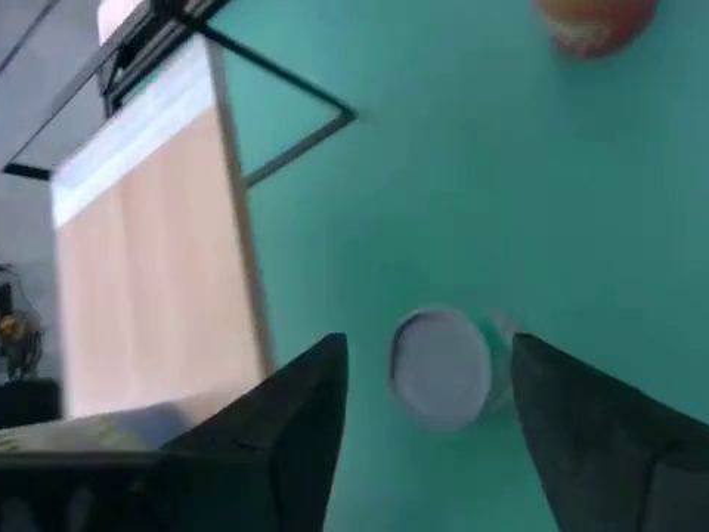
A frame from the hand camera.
Seen from the camera, the surface at (632, 65) lies at a depth of 0.275 metres.
Measured from the camera, the surface at (167, 220) is 0.290 metres away.
The real-world distance between the surface at (36, 420) and the surface at (632, 65) is approximately 2.718 metres.
Seen from the camera, of the surface at (36, 420) and the surface at (563, 299) the further one is the surface at (36, 420).
The surface at (593, 185) appears at a camera distance of 0.283 metres.
The estimated depth of the surface at (43, 396) from the camera is 2.343 metres.
In this image, the depth of the surface at (307, 194) is roughly 0.424 metres.
The surface at (167, 220) and the surface at (593, 185) sit about 0.257 metres from each other.
